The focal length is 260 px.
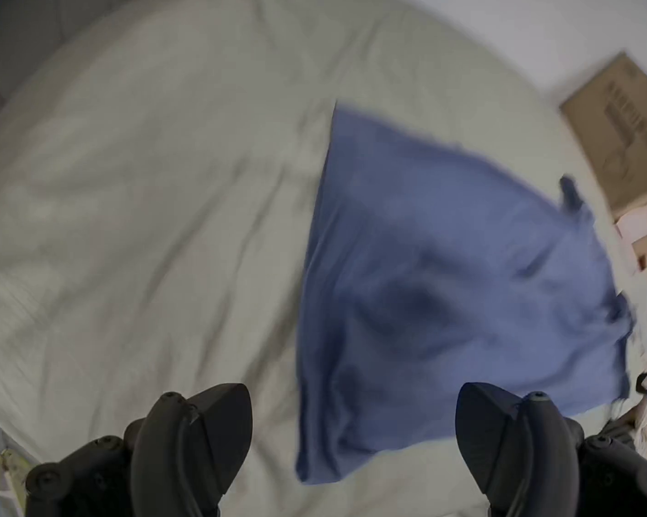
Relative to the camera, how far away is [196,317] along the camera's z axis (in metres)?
0.14

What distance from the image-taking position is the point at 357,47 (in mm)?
247

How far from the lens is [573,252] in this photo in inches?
9.75

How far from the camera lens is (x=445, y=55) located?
310 mm

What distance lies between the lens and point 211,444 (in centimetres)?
6.8

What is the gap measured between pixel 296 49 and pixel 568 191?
1.560ft

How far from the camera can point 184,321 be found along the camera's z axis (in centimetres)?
13.2

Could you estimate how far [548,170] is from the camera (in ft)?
0.97

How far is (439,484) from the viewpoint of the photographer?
13.3 centimetres

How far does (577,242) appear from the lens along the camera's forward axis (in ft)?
0.86

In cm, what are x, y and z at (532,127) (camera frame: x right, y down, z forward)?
(37.3, -25.3, 33.3)

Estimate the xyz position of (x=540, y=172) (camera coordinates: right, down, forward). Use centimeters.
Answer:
(31.7, -13.7, 28.2)

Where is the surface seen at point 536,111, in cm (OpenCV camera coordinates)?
(45.6, -34.3, 38.5)
